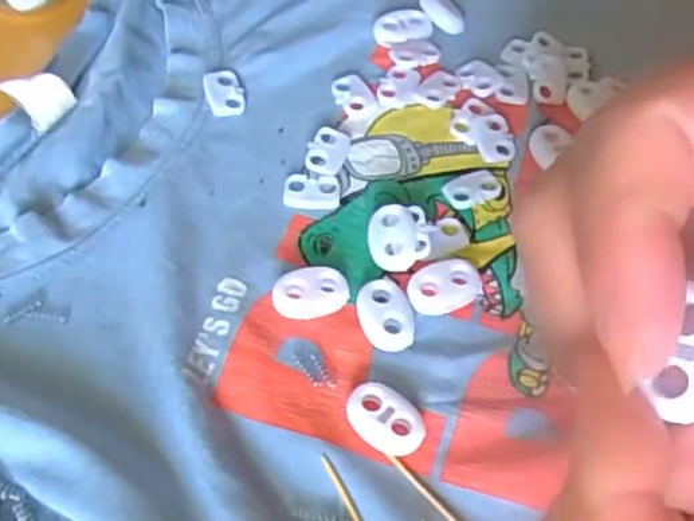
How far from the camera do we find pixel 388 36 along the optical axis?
0.903 ft

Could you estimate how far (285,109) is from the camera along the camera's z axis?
0.261 meters

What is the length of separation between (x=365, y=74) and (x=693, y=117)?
16.8 cm

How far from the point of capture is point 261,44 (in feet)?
0.895

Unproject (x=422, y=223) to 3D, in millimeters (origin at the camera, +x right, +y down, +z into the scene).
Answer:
(23, -11, 228)

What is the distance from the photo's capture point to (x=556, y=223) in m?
0.132

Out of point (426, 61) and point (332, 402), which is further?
point (426, 61)

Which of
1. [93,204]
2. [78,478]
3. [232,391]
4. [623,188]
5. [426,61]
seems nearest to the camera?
[623,188]

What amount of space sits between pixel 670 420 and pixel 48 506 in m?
0.148

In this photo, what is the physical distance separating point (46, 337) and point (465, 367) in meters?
0.120

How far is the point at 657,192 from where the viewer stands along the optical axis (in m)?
0.113

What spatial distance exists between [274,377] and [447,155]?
98 millimetres

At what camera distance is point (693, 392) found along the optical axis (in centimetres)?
11.7

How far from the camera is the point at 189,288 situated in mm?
218

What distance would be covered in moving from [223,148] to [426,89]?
0.074 m

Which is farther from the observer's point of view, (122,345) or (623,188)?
(122,345)

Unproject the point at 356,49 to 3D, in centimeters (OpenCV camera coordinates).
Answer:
(0.4, -7.9, 27.8)

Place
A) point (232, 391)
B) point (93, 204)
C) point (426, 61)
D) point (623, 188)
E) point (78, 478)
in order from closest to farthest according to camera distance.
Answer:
1. point (623, 188)
2. point (78, 478)
3. point (232, 391)
4. point (93, 204)
5. point (426, 61)

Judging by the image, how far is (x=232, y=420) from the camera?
0.200 meters

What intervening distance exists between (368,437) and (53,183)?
0.128 meters

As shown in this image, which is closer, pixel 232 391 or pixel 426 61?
pixel 232 391

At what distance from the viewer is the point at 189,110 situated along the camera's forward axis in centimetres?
25.6

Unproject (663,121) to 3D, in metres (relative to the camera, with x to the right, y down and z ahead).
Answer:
(0.049, -0.021, 0.115)
